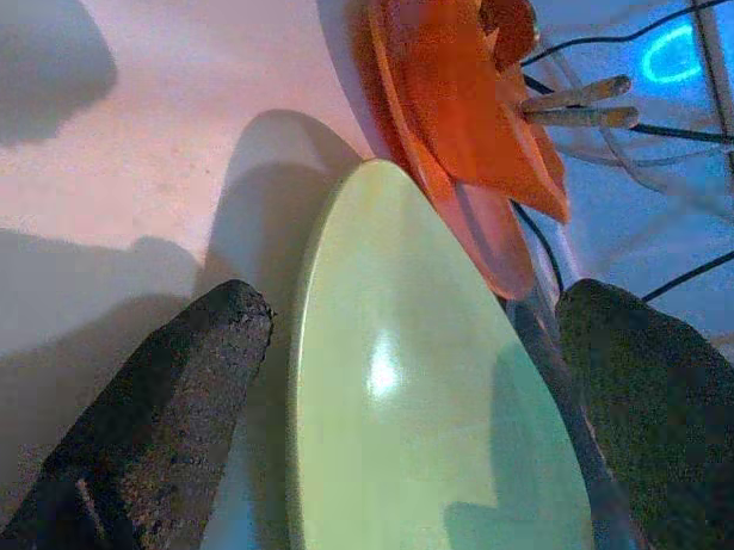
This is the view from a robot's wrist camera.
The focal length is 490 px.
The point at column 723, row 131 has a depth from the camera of four hundred thirty-six millimetres.
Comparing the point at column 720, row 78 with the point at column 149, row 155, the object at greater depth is the point at column 720, row 78.
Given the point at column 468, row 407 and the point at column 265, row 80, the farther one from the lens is the point at column 468, row 407.
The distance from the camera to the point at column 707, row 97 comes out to four hundred twenty-six millimetres.
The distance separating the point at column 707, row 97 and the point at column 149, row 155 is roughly four hundred ninety-one millimetres.
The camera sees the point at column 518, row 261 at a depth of three hundred fifty-four millimetres.
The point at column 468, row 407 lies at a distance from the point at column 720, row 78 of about four hundred eleven millimetres.
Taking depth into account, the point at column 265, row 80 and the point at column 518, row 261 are two hundred fifty-one millimetres apart.
